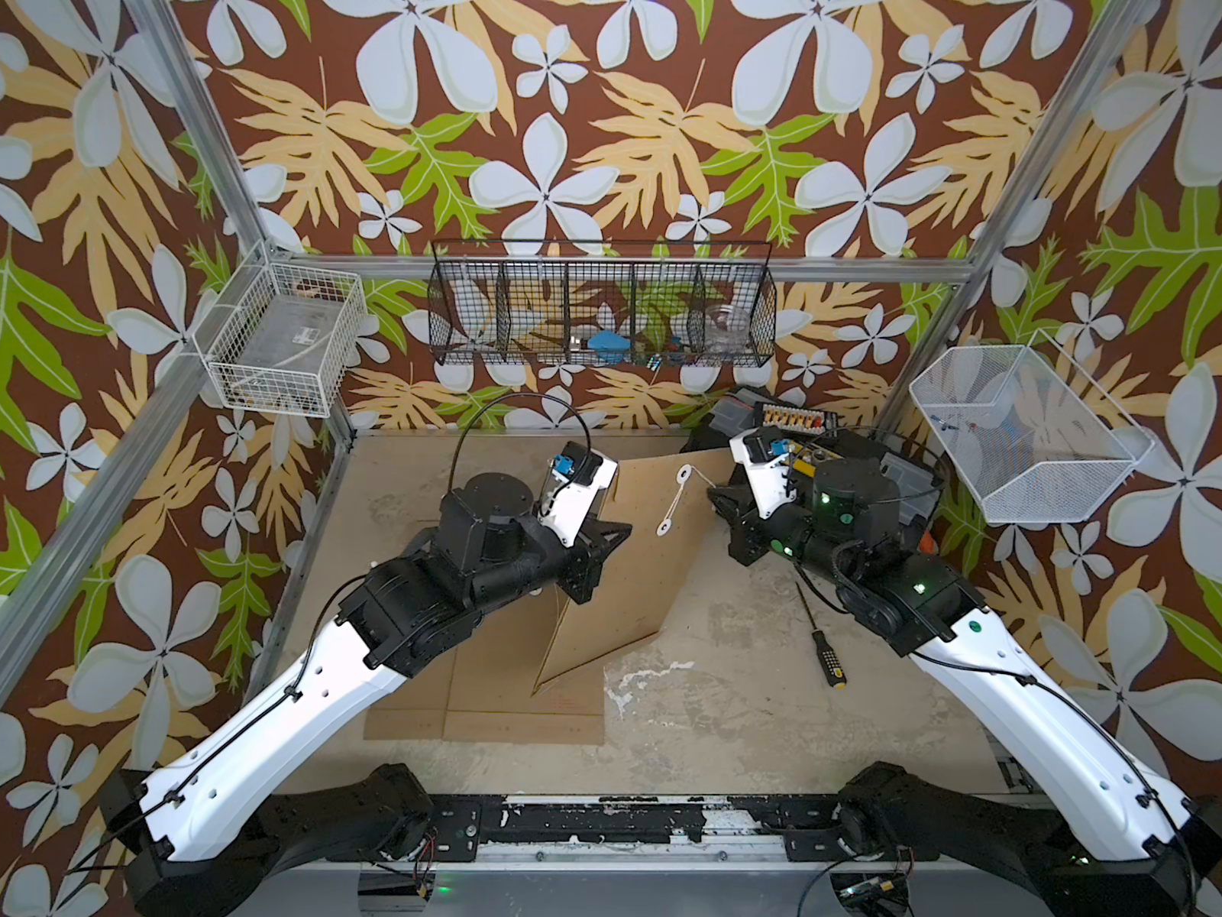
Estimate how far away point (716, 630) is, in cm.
94.8
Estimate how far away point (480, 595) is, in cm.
47.7
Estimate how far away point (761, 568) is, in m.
1.019
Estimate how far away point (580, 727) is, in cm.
83.4
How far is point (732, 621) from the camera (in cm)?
95.2
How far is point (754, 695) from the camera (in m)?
0.877
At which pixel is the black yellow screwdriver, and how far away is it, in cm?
(832, 664), 88.2 cm
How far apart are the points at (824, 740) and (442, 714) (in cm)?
57.2
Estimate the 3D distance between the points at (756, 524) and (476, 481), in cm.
30.9
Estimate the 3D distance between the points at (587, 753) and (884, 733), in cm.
44.9
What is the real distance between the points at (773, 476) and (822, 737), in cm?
48.5
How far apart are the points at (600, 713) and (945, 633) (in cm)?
53.7
